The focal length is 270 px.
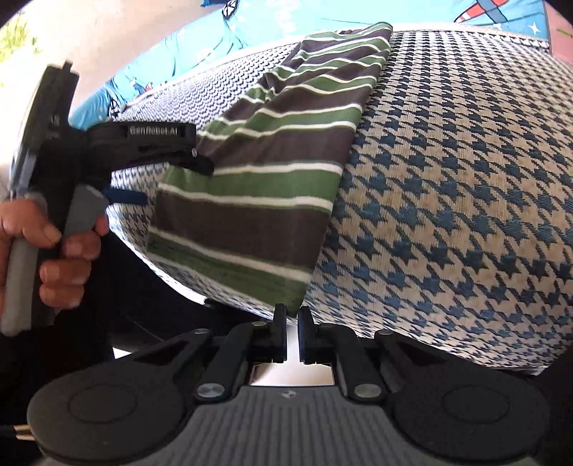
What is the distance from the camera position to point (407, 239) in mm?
156

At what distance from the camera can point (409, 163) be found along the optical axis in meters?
0.166

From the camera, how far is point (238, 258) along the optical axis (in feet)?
0.663

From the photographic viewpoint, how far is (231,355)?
73 mm

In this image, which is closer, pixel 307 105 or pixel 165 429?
pixel 165 429

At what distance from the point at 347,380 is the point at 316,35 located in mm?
516

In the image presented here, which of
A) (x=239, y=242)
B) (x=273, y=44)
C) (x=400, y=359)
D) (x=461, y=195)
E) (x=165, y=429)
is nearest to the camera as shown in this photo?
(x=165, y=429)

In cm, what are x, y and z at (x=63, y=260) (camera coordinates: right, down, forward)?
(-14.9, 0.7, 13.1)

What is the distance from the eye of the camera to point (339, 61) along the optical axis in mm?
284

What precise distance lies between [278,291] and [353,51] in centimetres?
34.2

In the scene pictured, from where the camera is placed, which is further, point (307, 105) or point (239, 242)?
point (307, 105)

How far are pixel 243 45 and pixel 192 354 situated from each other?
0.755m

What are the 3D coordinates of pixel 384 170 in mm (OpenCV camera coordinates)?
(66, -54, 172)

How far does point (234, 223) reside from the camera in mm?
205

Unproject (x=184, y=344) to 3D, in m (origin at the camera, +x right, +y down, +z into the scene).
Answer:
(-0.034, 0.032, 0.080)

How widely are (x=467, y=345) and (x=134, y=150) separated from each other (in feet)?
0.959

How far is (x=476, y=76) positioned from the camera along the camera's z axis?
0.203m

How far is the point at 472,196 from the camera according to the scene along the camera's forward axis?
5.43 inches

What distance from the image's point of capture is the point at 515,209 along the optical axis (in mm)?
121

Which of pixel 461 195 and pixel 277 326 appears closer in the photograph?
pixel 277 326

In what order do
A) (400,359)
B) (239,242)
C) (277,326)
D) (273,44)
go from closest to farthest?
(400,359)
(277,326)
(239,242)
(273,44)

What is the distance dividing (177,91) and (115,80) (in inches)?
22.67

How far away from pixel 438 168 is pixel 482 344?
14.3 cm
